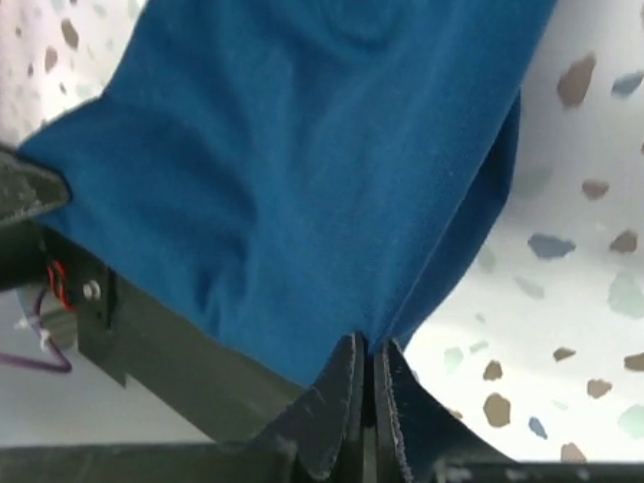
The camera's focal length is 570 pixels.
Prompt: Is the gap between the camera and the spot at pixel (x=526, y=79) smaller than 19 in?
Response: Yes.

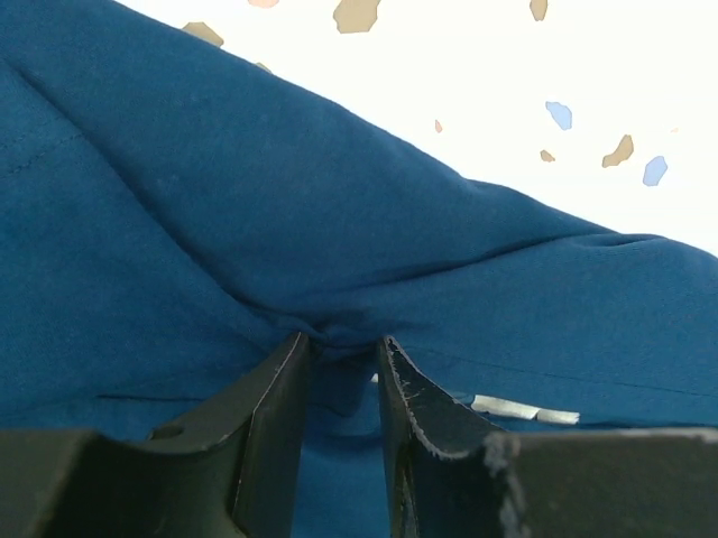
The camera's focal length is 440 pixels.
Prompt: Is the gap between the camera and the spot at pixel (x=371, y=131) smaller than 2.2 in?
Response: No.

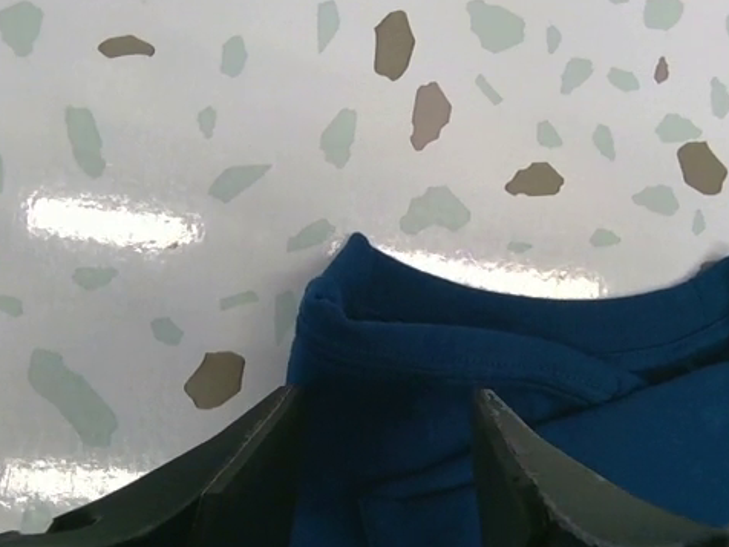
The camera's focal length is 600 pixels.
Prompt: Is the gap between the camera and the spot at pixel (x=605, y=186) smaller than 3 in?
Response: No.

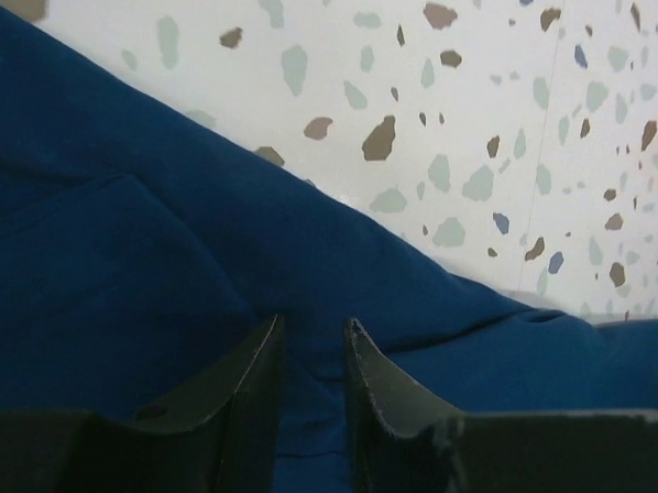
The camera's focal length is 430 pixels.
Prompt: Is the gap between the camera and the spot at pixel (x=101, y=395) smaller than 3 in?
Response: No.

